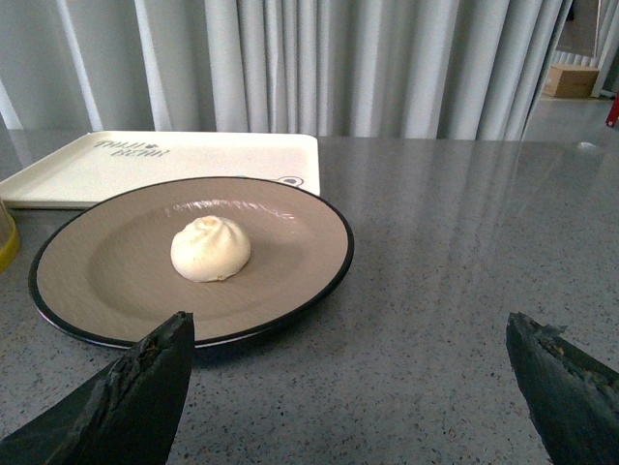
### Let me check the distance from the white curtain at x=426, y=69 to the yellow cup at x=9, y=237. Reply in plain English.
I get 631 millimeters.

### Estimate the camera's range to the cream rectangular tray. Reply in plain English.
Close to 550 millimeters.

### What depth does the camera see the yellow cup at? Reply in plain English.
About 348 millimeters.

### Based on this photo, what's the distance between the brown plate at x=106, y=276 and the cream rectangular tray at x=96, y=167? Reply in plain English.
I'd say 346 millimeters.

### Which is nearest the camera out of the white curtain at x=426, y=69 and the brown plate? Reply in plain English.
The brown plate is in front.

